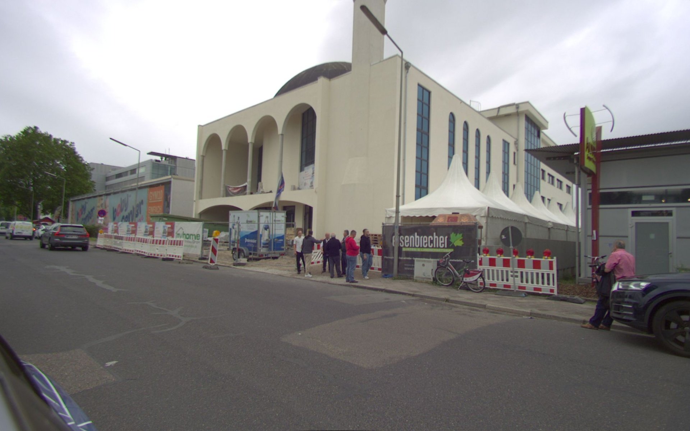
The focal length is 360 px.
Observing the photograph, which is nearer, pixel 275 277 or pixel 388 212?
pixel 275 277

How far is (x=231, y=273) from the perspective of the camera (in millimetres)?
13491

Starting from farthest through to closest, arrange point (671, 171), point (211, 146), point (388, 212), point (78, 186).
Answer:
point (78, 186)
point (211, 146)
point (388, 212)
point (671, 171)

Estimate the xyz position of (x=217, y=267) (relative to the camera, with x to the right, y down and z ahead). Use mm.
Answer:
(-5515, 2349, 16180)

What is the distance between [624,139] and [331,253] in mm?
11188

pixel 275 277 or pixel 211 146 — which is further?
pixel 211 146

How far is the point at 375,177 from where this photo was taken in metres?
21.2

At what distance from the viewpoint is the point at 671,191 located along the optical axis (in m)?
12.0

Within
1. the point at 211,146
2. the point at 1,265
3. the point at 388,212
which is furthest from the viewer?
the point at 211,146

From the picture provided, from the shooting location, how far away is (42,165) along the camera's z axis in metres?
74.9

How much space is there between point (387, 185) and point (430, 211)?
483 cm

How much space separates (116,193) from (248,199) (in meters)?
34.8

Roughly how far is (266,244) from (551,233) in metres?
17.2

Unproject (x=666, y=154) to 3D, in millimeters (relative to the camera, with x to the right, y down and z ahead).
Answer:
(11012, -1956, 12062)

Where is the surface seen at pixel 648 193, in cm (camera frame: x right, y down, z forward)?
(1072, -69, 1247)

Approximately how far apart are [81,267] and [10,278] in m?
2.94

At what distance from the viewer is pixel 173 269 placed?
13.5 m

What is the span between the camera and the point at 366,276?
1290cm

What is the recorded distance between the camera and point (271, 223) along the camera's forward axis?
1577 centimetres

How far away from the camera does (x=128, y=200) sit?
162 ft

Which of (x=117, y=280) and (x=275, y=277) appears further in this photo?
(x=275, y=277)

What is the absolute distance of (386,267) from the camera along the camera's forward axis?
1321 cm

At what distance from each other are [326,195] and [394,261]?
1175 centimetres
